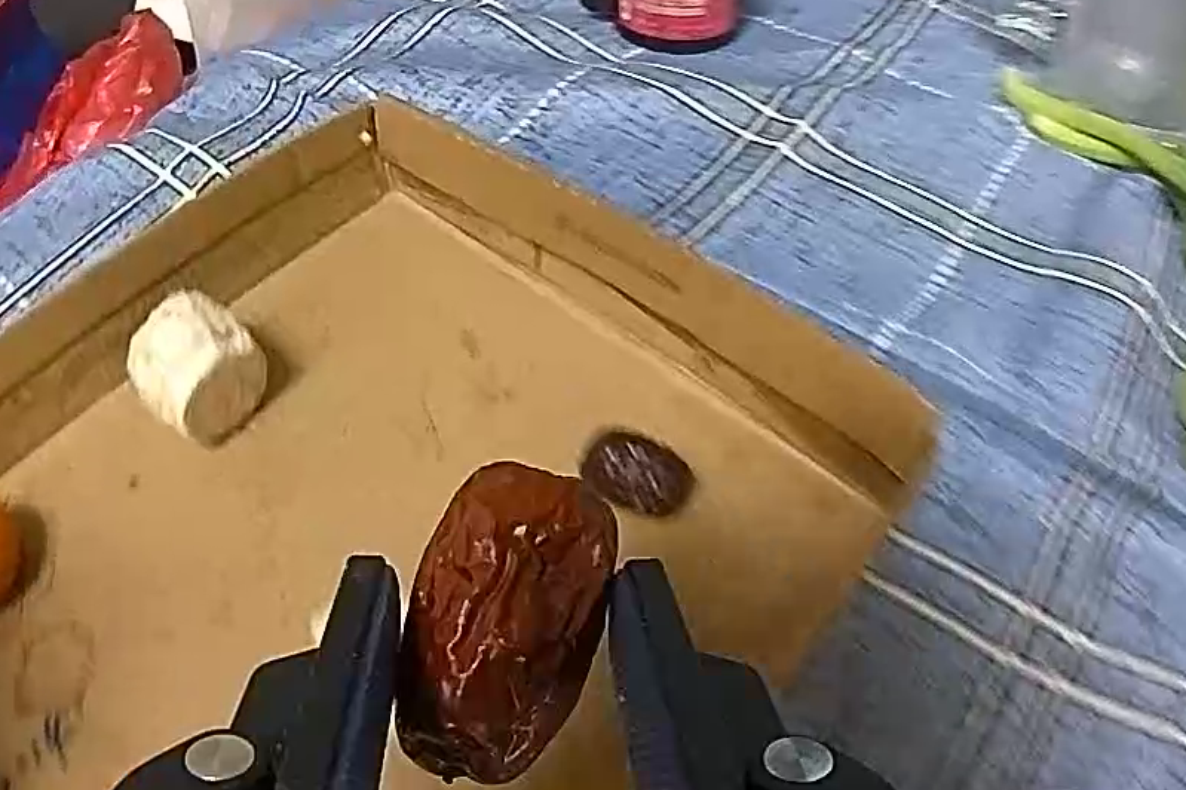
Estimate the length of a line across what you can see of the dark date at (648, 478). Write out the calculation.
Real span: about 2.7 cm
Edges: (588, 448), (687, 498)
Span in pixels = sqrt((687 - 588)^2 + (498 - 448)^2) = 111 px
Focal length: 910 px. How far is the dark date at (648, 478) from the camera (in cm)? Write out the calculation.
Depth = focal length * real span / span in pixels = 910 * 2.7 / 111 = 22.1 cm
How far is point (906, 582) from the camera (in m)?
0.204
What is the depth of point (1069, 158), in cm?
30.0
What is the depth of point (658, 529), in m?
0.218
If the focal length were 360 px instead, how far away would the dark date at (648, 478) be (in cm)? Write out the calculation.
Depth = focal length * real span / span in pixels = 360 * 2.7 / 111 = 8.8 cm
